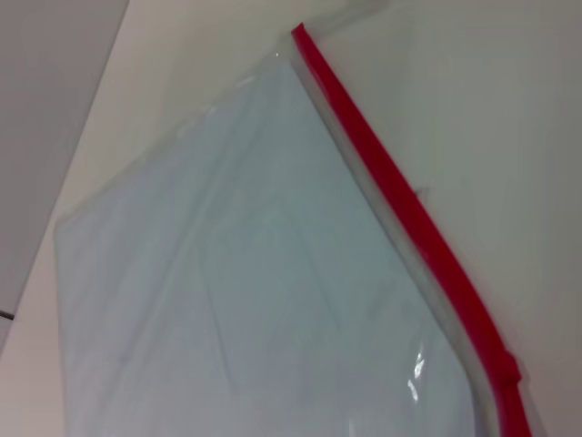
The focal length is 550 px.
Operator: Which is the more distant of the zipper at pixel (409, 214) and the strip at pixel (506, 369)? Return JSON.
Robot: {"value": "zipper"}
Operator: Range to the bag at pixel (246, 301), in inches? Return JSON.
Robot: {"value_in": 10.9}
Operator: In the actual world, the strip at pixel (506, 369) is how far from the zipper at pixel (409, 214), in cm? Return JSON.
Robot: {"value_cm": 7.9}
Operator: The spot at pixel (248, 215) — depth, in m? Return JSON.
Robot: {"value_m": 0.306}
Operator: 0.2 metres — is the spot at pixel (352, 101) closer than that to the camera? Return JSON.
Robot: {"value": false}
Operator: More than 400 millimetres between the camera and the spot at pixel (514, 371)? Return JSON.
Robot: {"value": false}
